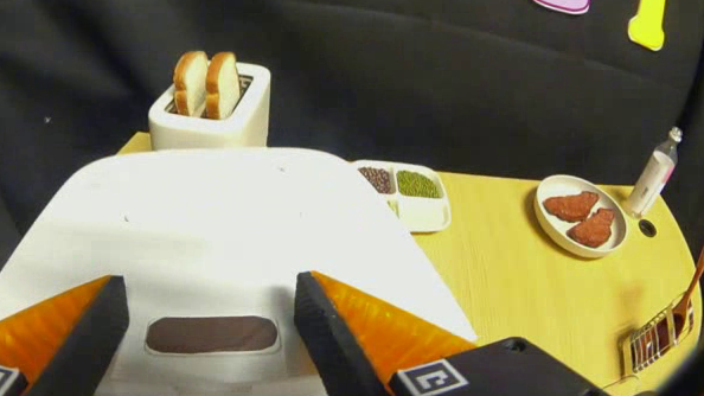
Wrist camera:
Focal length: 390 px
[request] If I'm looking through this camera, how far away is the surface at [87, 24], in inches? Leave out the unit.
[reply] 18.2
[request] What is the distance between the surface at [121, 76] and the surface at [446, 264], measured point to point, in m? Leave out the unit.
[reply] 0.636
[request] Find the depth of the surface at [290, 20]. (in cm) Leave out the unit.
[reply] 52.6
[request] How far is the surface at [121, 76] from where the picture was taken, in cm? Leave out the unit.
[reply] 54.4
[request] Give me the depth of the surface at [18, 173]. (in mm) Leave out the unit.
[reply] 603
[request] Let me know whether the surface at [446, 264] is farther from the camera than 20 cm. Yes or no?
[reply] Yes.
